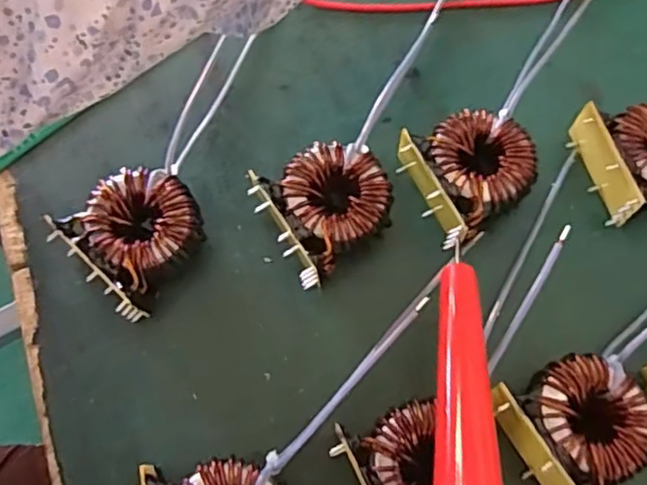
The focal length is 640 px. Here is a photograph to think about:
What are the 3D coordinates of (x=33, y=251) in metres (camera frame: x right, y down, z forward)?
(-0.185, 0.006, 0.411)

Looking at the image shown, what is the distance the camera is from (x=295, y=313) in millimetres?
403

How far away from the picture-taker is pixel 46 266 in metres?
0.407

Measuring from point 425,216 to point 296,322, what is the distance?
0.110m

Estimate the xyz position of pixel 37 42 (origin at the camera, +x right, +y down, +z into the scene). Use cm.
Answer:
(-13.0, -9.1, 29.3)

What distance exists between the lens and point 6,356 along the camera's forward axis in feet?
3.411

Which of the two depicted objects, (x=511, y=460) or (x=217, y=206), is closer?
(x=511, y=460)

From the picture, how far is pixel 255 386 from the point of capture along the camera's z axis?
0.386 meters

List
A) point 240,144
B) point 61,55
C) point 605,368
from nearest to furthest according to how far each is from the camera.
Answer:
point 61,55
point 605,368
point 240,144

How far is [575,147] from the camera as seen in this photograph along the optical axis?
44.6 centimetres

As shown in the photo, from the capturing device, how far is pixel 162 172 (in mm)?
393

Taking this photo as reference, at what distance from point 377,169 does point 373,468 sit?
174 millimetres

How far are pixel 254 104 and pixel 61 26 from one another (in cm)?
17.6

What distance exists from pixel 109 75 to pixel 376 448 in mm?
242

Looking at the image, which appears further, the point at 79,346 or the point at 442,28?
the point at 442,28

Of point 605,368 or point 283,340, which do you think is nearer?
point 605,368

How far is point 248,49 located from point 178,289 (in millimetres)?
182

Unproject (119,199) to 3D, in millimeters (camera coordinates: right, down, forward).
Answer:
(-123, -26, 388)

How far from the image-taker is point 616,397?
0.354m

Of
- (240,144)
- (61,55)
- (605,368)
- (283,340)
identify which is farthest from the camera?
(240,144)

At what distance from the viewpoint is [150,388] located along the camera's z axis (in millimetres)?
380

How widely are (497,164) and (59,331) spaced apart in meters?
0.288

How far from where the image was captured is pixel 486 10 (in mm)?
492
